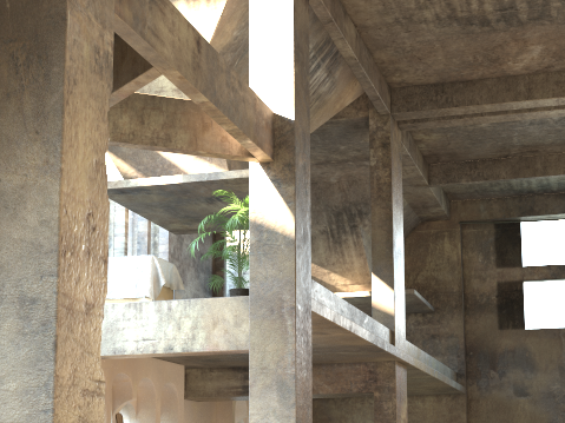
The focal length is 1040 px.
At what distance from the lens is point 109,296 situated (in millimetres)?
14811

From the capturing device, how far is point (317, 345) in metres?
17.3

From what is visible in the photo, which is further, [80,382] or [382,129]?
[382,129]

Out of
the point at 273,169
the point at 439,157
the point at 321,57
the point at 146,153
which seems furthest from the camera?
the point at 439,157

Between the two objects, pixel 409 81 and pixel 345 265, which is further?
pixel 345 265

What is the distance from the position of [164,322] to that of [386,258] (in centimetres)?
740

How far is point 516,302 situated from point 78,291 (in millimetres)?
23676

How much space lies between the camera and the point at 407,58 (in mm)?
19562

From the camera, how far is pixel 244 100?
12.5m

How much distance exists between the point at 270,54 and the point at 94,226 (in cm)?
755

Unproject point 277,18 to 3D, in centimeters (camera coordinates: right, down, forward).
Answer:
(-5, -252, 1388)

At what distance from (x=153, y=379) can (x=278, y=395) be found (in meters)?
6.67

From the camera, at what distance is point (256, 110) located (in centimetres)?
1288

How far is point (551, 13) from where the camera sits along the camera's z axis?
57.9 ft

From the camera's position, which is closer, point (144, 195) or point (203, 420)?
point (144, 195)

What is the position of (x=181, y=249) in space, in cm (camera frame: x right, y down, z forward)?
(-210, 80, 2171)

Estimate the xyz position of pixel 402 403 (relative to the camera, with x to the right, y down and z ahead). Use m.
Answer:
(2.36, 3.78, 20.06)

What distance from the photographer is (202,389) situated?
20.7 metres

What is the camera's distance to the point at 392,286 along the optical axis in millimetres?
20052

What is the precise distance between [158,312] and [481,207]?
17097 mm

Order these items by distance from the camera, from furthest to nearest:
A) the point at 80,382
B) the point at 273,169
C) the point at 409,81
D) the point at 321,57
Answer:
the point at 409,81, the point at 321,57, the point at 273,169, the point at 80,382

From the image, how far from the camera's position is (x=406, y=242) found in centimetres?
2963

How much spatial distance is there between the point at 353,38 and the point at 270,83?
15.5 feet
